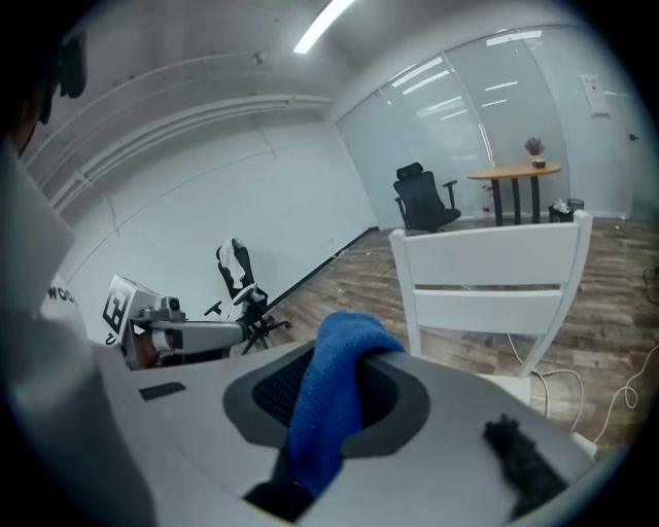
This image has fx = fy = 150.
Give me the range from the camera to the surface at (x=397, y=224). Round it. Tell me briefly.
The surface at (x=397, y=224) is at a depth of 2.9 meters.

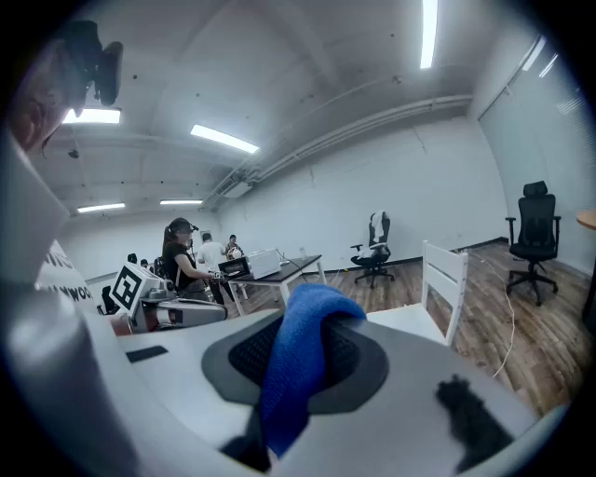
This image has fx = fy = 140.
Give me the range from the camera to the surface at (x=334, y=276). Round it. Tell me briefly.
The surface at (x=334, y=276) is at a depth of 3.0 meters.

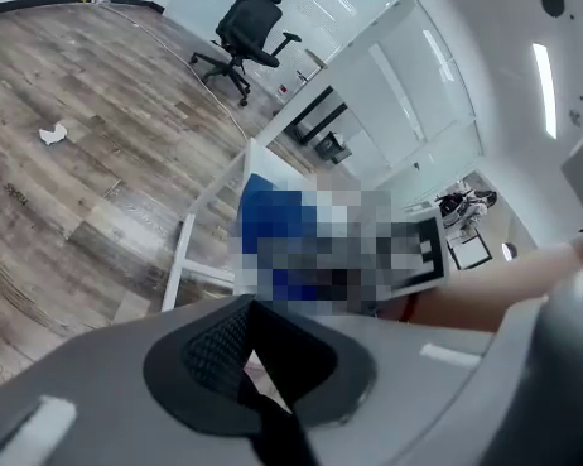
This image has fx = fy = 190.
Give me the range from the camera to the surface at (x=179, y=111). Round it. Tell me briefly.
The surface at (x=179, y=111) is at a depth of 0.8 meters.

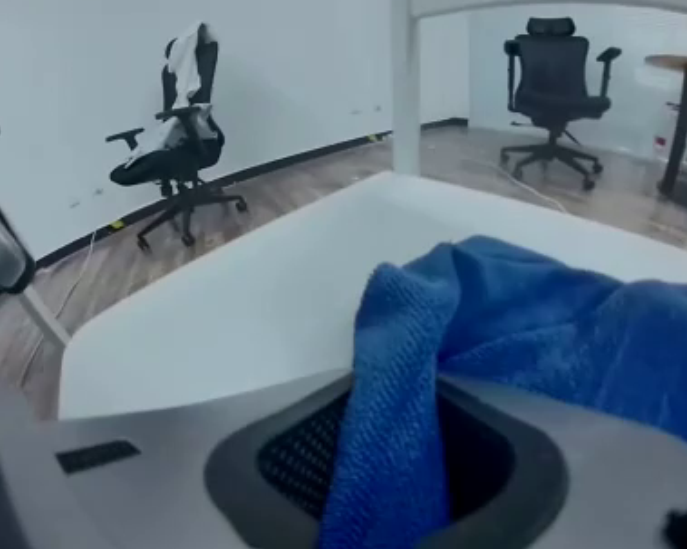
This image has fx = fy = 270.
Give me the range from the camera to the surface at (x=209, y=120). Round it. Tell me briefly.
The surface at (x=209, y=120) is at a depth of 1.3 meters.

